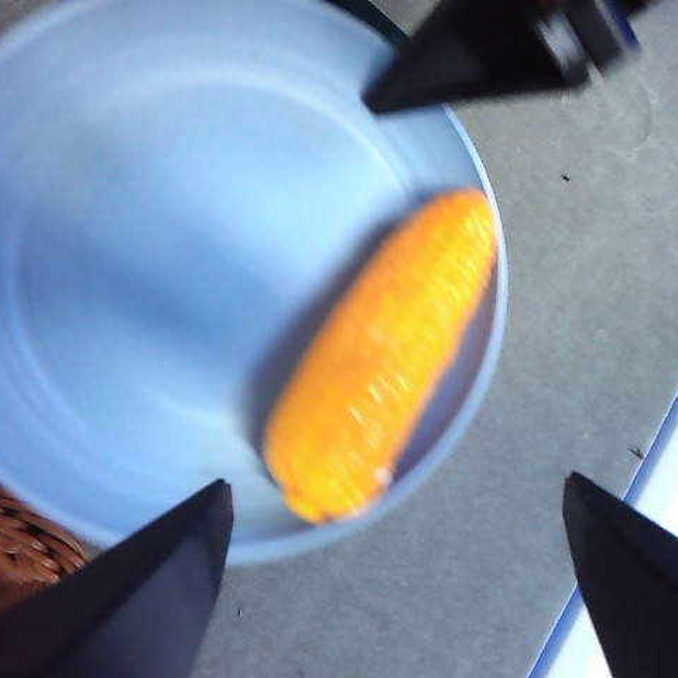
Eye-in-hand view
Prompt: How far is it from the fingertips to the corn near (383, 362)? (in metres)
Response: 0.123 metres

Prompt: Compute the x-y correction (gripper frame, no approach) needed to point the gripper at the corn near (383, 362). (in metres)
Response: left: 0.008 metres and down: 0.022 metres

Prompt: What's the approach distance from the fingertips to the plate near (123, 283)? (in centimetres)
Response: 12.9 centimetres

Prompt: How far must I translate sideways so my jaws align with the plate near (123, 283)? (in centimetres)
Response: left: 10.5 centimetres

